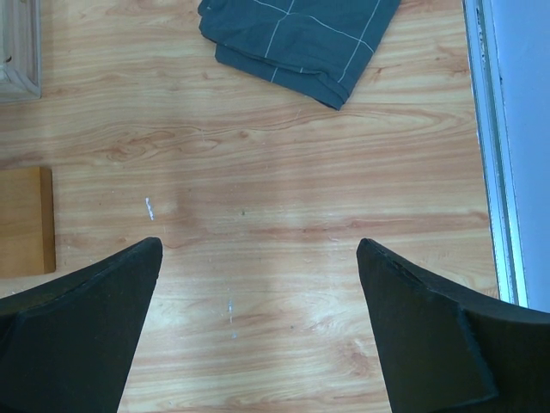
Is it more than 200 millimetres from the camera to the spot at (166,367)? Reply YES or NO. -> YES
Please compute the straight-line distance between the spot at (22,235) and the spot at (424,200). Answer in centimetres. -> 44.5 centimetres
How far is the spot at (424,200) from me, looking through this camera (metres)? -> 0.368 metres
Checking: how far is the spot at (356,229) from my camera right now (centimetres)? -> 36.9 centimetres
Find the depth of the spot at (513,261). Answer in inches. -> 14.6 inches
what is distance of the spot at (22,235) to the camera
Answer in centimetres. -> 36.5 centimetres
